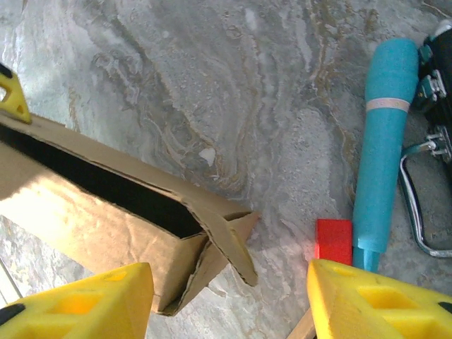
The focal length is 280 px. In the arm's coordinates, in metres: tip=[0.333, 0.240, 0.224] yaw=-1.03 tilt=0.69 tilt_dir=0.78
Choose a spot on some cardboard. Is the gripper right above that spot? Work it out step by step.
Cardboard: at (102, 206)
Going straight down, the gripper lands at: (267, 246)
Error right in the picture: about -0.074 m
Error up in the picture: about 0.029 m
Picture right, in the arm's axes = (cos(yaw), sin(yaw)) = (cos(-1.03), sin(-1.03)) = (0.515, -0.857)
Picture up, in the arm's axes = (-sin(yaw), cos(yaw)) = (0.857, 0.515)
Move = error right * picture right + error up * picture up = -0.074 * (0.515, -0.857) + 0.029 * (0.857, 0.515) = (-0.013, 0.078) m
New position = tip + move = (0.333, 0.240) + (-0.013, 0.078) = (0.320, 0.318) m
Distance to move = sqrt((-0.013)^2 + 0.078^2) = 0.079 m
Lined up (within 0.02 m)? 0.079 >= 0.02, so no
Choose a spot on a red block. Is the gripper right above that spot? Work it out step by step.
Red block: at (333, 233)
Going straight down, the gripper lands at: (267, 246)
Error right in the picture: about 0.063 m
Error up in the picture: about 0.012 m
Picture right, in the arm's axes = (cos(yaw), sin(yaw)) = (cos(-1.03), sin(-1.03)) = (0.515, -0.857)
Picture up, in the arm's axes = (-sin(yaw), cos(yaw)) = (0.857, 0.515)
Move = error right * picture right + error up * picture up = 0.063 * (0.515, -0.857) + 0.012 * (0.857, 0.515) = (0.043, -0.048) m
New position = tip + move = (0.333, 0.240) + (0.043, -0.048) = (0.376, 0.192) m
Distance to move = sqrt(0.043^2 + (-0.048)^2) = 0.064 m
Lined up (within 0.02 m)? 0.064 >= 0.02, so no
